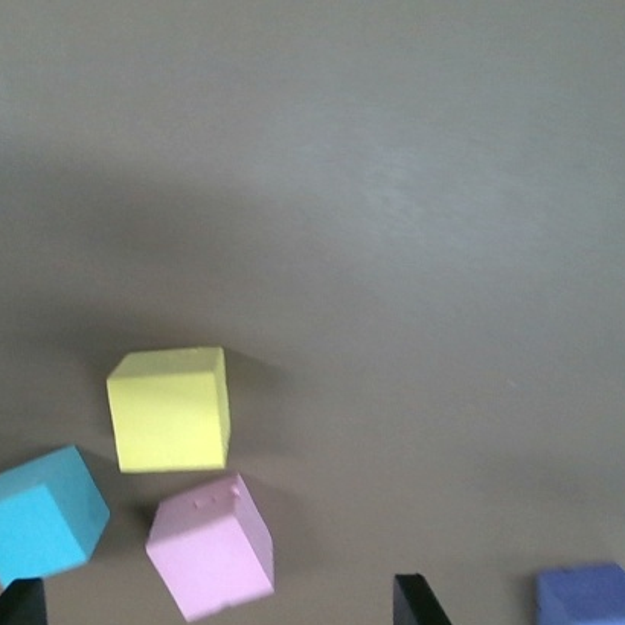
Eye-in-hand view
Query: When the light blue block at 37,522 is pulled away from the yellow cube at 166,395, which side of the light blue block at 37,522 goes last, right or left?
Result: right
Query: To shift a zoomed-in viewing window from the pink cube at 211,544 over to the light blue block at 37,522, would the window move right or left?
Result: left
